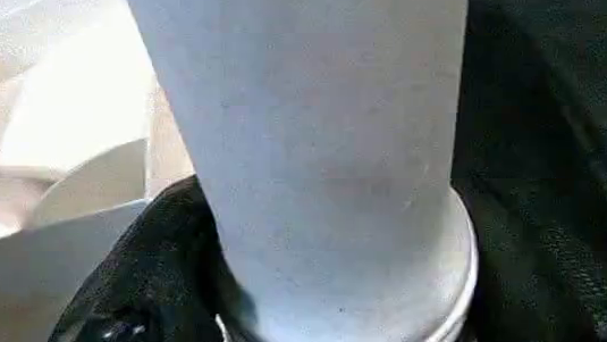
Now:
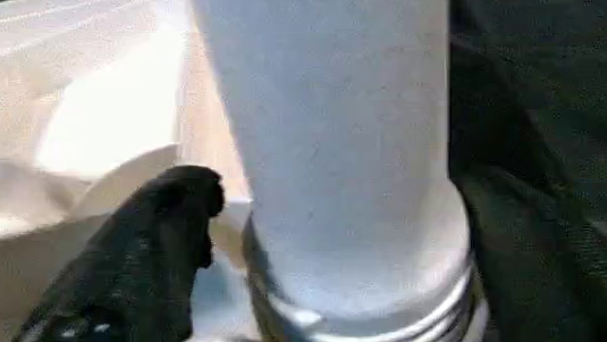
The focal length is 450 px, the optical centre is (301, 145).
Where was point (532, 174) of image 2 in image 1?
[564, 135]
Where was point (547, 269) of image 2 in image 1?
on the gripper
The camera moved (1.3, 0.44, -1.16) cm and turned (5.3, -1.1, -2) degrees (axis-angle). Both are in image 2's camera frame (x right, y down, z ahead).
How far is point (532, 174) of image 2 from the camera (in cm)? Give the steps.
Same point in image 1: (564, 135)
Lens distortion: small
Corrected for the turn = (564, 135) rotated by (-5.3, 1.1, 2) degrees = (576, 186)
Parallax in x = 576 - 532 = 44 px
Pixels from centre = 576 - 301 = 275 px
Depth = (focal length · move right - pixels from centre · move ahead) / parallax = (450 · 1.3 - 275 · (-1.16)) / 44 = (585 - (-319)) / 44 = 904 / 44 = 20.5 cm
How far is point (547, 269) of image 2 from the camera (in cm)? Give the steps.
Same point in image 1: it moves with the camera, so can't triangulate
Depth ≈ 6.5 cm
